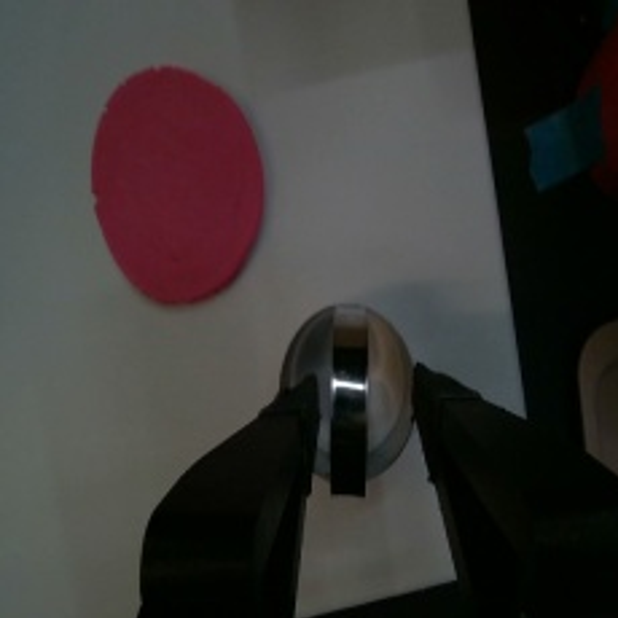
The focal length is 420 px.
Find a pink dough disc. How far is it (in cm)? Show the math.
Position in the image: (184, 184)
Endpoints: (92, 185), (264, 185)
Apparent size = 264 - 92 = 172 px
Real size ~ 7.9 cm
Distance = focal length * real size / apparent size = 420 * 7.9 / 172 = 19.3 cm
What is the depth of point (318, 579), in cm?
20.1
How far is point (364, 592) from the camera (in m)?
0.201
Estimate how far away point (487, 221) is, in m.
0.195
